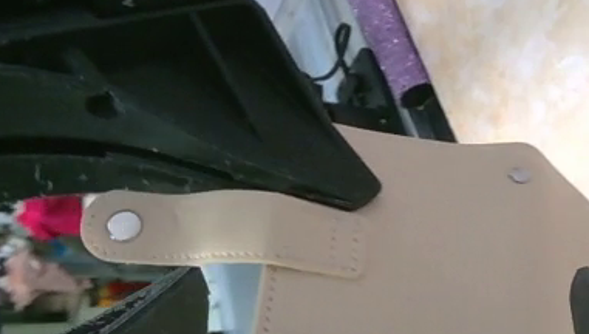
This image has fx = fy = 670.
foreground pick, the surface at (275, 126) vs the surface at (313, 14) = the surface at (275, 126)
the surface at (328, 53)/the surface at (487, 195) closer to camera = the surface at (487, 195)
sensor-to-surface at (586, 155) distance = 40.7 centimetres
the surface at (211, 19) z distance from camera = 22.0 centimetres
